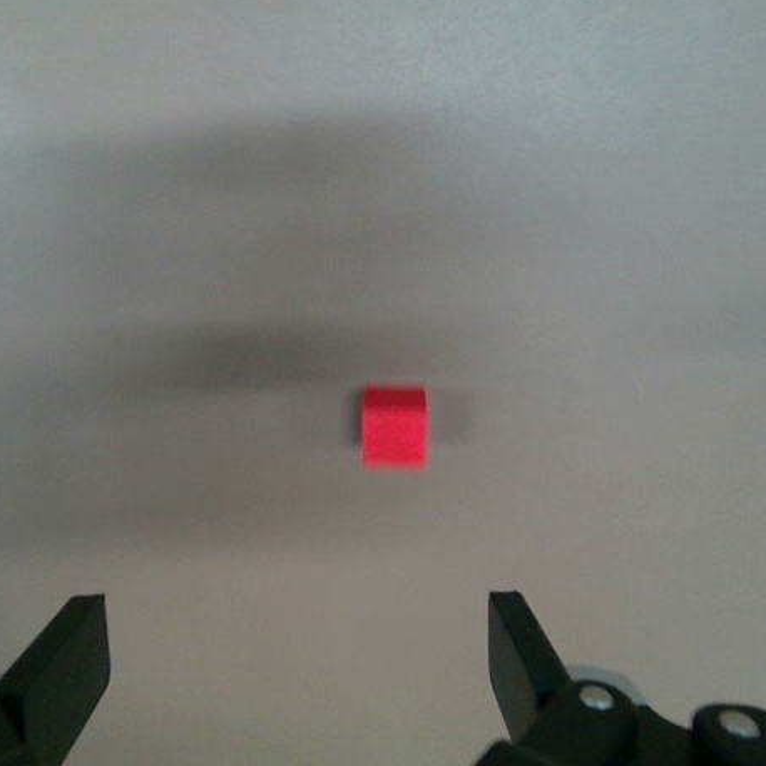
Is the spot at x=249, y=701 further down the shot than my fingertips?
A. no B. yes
B

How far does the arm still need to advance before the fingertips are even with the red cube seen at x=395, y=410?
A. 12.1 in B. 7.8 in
B

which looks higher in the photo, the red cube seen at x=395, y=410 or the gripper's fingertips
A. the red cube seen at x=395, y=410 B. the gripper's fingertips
A

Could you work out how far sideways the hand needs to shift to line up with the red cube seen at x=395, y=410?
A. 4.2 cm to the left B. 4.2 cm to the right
B

